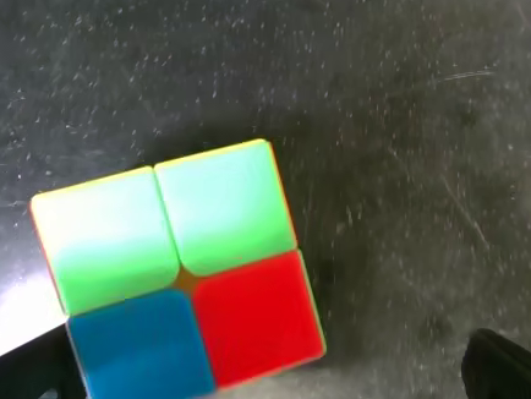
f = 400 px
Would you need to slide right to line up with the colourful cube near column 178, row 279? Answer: no
